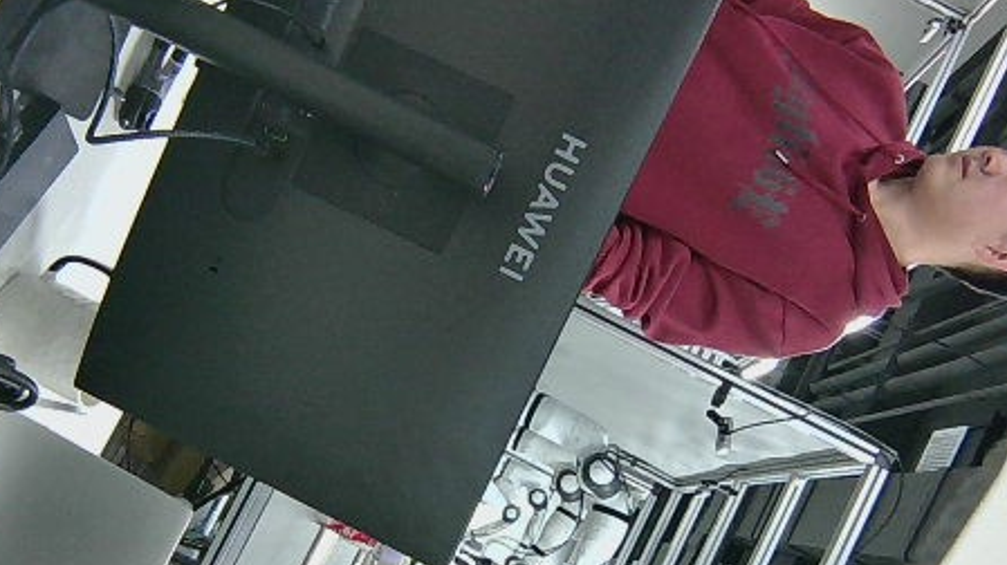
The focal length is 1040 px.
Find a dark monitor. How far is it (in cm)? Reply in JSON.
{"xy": [337, 319], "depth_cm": 74.4}
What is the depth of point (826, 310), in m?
1.547
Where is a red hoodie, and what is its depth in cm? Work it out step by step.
Location: (745, 247)
Opposite edges: (715, 346), (868, 34)
Apparent span = √((868 - 715)² + (346 - 34)²) = 347 px
Physical span ≈ 48.9 cm
Distance = focal length · physical span / apparent span = 1040 · 48.9 / 347 = 146.6 cm
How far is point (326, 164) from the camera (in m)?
0.738
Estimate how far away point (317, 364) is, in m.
0.749
